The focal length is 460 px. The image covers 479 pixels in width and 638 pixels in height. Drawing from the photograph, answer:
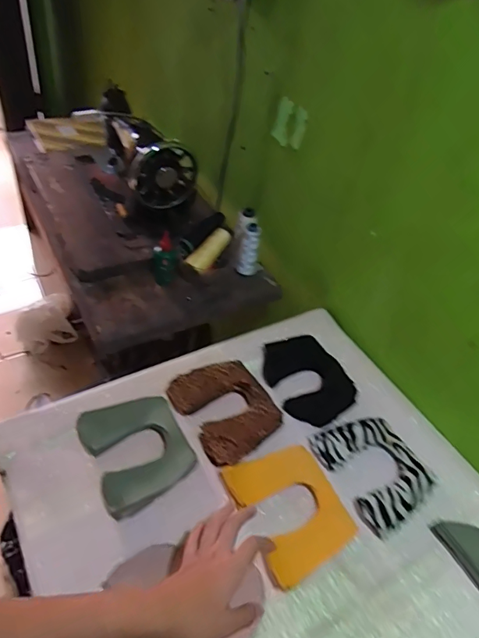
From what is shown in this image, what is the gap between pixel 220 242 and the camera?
3.071 ft

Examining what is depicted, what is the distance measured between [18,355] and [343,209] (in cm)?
135.1

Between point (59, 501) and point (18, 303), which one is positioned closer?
point (59, 501)

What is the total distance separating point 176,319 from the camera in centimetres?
89.7

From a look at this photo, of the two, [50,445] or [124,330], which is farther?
[124,330]

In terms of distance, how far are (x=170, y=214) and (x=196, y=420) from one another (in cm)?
50.5

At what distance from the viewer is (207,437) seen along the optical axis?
68.4cm

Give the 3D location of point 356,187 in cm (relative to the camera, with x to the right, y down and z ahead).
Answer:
(20.1, -22.8, 79.0)

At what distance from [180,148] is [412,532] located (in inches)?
29.50

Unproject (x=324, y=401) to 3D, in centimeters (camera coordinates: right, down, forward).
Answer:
(13.8, 13.3, 76.1)

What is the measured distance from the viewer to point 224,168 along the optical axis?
1093 millimetres

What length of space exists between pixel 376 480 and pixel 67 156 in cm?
111.6

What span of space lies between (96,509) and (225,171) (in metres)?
0.797

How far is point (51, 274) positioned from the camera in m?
2.080

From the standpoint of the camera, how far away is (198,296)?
3.049 feet

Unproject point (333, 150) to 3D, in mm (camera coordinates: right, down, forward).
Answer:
(166, -299, 805)

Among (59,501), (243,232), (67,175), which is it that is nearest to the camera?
(59,501)

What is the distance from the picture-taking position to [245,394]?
73.4cm

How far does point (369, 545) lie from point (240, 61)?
91.5cm

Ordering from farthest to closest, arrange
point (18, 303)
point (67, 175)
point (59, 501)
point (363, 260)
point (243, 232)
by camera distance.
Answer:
point (18, 303), point (67, 175), point (243, 232), point (363, 260), point (59, 501)

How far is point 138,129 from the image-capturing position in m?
0.941

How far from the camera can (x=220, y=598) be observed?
437 mm

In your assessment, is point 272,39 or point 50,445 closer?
point 50,445
